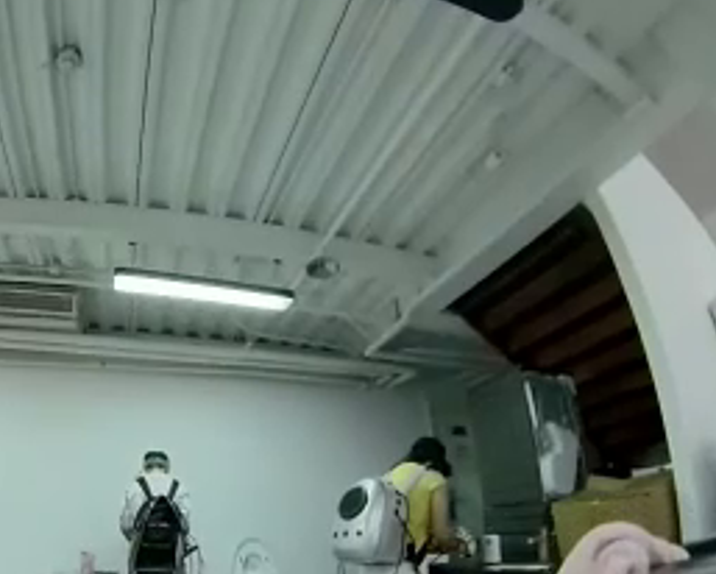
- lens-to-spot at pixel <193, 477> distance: 3.13 m.
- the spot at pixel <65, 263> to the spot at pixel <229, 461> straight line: 2.20 m.
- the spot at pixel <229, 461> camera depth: 3.37 m.
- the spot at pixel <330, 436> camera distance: 4.01 m.
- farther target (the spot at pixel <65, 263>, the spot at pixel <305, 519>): The spot at pixel <305, 519>.
